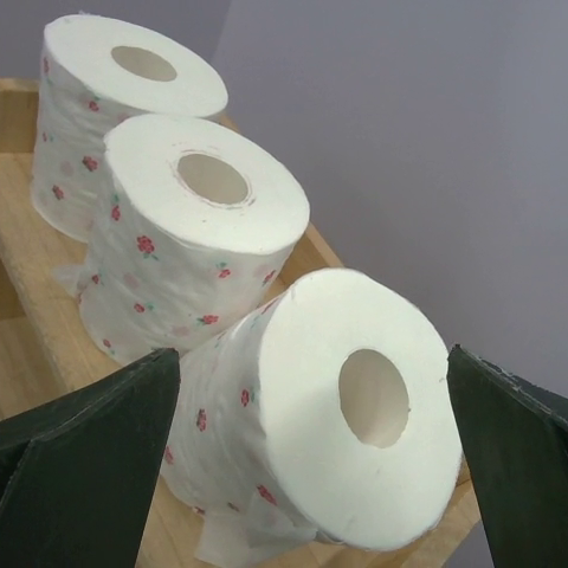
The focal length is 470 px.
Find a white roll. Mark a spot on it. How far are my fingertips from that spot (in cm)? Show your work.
Where the fingertips would meet: at (309, 347), depth ≈ 14.9 cm
White roll: at (110, 70), depth ≈ 26.4 cm
Ahead = object depth - fingertip depth = 26.4 - 14.9 = 11.5 cm
Right of the fingertips ≈ -11.5 cm
Down from the fingertips ≈ -14.4 cm
Total distance = √(ahead² + right² + down²) = √(11.5² + (-11.5)² + (-14.4)²) = 21.7 cm
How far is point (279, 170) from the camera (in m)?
0.273
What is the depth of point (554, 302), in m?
0.379
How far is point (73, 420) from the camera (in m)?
0.082
